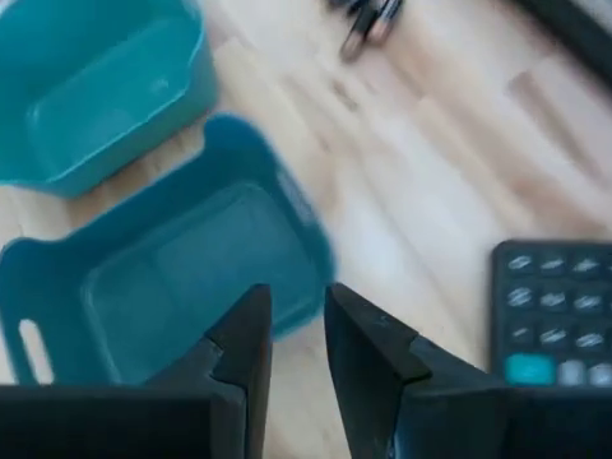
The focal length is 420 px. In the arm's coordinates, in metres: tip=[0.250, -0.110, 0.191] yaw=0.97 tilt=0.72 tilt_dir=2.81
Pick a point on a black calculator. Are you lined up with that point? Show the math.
Black calculator: at (582, 320)
Going straight down, the gripper lands at: (331, 347)
Gap right in the image ≈ 0.146 m
Gap up in the image ≈ 0.013 m
Image right, in the arm's axes = (cos(yaw), sin(yaw)) = (cos(0.97), sin(0.97)) = (0.565, 0.825)
Image up, in the arm's axes = (-sin(yaw), cos(yaw)) = (-0.825, 0.565)
Move = gap right * image right + gap up * image up = 0.146 * (0.565, 0.825) + 0.013 * (-0.825, 0.565) = (0.072, 0.128) m
New position = tip + move = (0.250, -0.110) + (0.072, 0.128) = (0.322, 0.018) m
Length of the move = sqrt(0.072^2 + 0.128^2) = 0.147 m
Lined up (within 0.02 m)? 0.147 >= 0.02, so no
